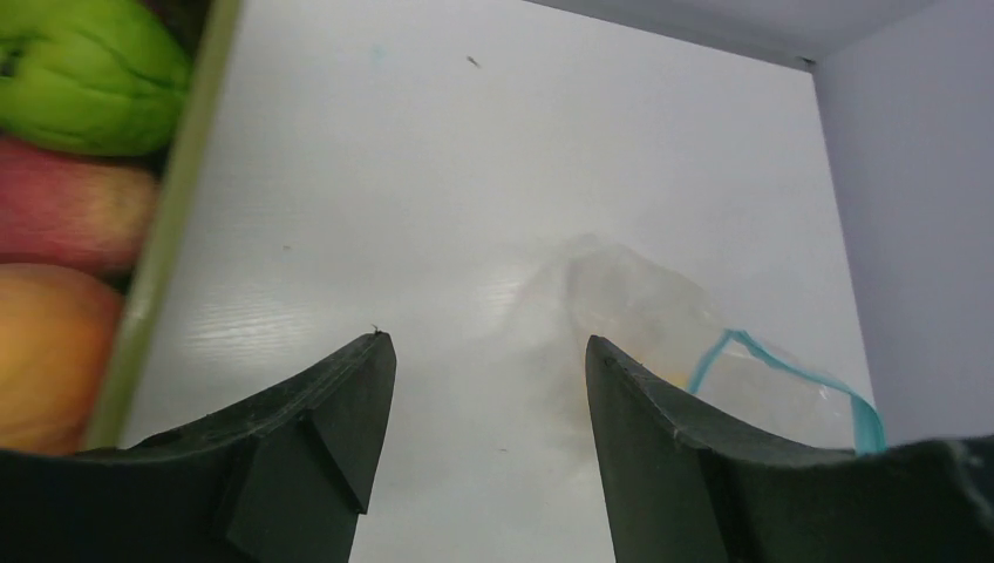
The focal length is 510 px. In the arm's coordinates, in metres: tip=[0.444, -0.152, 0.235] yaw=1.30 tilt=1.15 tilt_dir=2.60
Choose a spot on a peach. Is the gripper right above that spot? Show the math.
Peach: at (60, 307)
Where the gripper would land: (327, 364)
Error right in the picture ~ -0.119 m
Error up in the picture ~ 0.015 m
Picture right, in the arm's axes = (cos(yaw), sin(yaw)) = (cos(1.30), sin(1.30)) = (0.267, 0.964)
Picture up, in the arm's axes = (-sin(yaw), cos(yaw)) = (-0.964, 0.267)
Move = error right * picture right + error up * picture up = -0.119 * (0.267, 0.964) + 0.015 * (-0.964, 0.267) = (-0.046, -0.111) m
Goal = tip + move = (0.444, -0.152) + (-0.046, -0.111) = (0.398, -0.263) m
Length of the move = sqrt((-0.046)**2 + (-0.111)**2) = 0.120 m
Lined up (within 0.02 m)? 0.120 >= 0.02, so no
